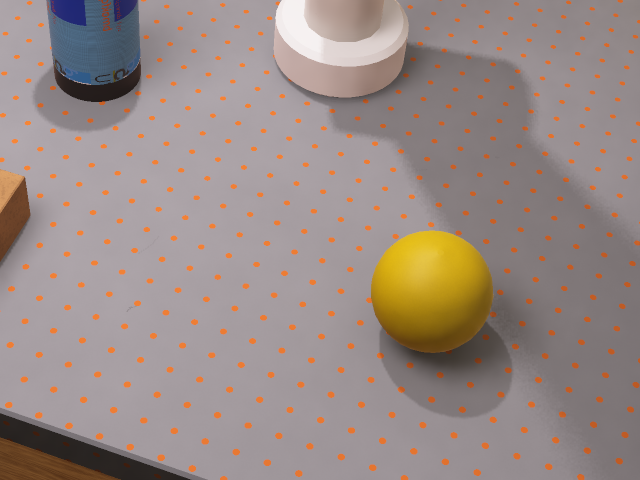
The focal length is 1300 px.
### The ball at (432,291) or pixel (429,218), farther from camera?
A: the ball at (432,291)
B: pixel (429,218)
B: pixel (429,218)

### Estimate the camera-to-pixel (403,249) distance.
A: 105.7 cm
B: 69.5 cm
B: 69.5 cm

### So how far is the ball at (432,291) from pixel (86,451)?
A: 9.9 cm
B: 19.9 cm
B: 19.9 cm

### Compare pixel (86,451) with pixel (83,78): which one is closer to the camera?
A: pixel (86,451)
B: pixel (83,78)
A: pixel (86,451)

